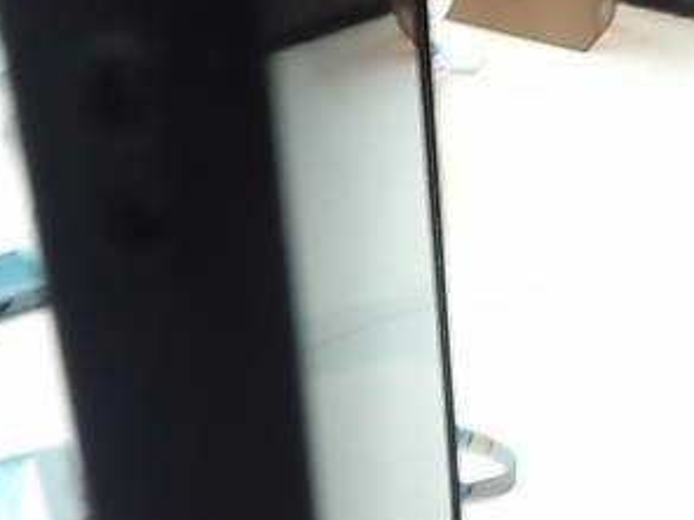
So how far away from us is the surface at <552, 228> in this picture (centimeters)? 84.5 cm
What's the camera's distance to the surface at <5, 338> (centimeters)? 66.7 cm
Could you estimate how far the surface at <509, 12> is from the camera (centimeters)? 126.2 cm
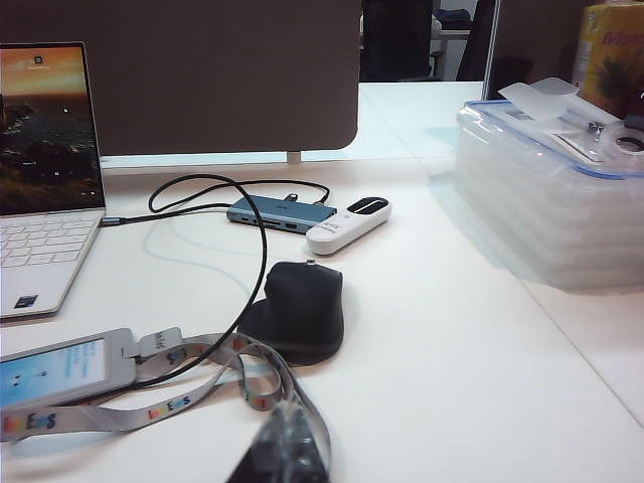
So how far away from us is the hub at <280, 212> in this picture (centimeters)? 53.3 cm
What's the camera's distance to the black mouse at <299, 308> (centimeters)? 33.8 cm
Could you estimate how far the surface at <201, 215> is from the camera (centimeters)? 55.9 cm
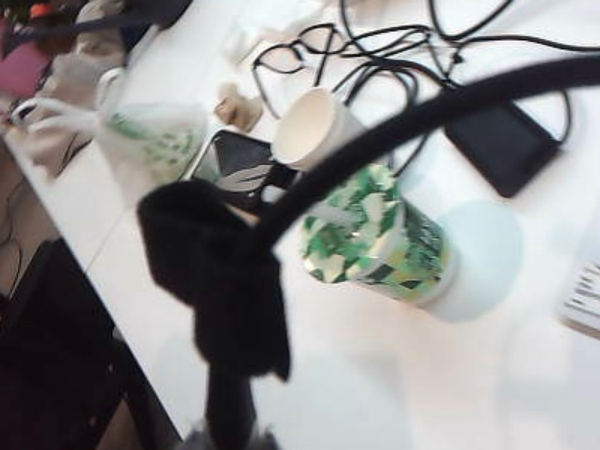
So how far away from us is the surface at <471, 158> in this picture (centimeters)? 51.9 cm
What's the camera's distance to the surface at <503, 48> (centimeters)? 56.2 cm
Could you estimate how far the surface at <465, 365> is from the camera (centimeters)? 47.5 cm
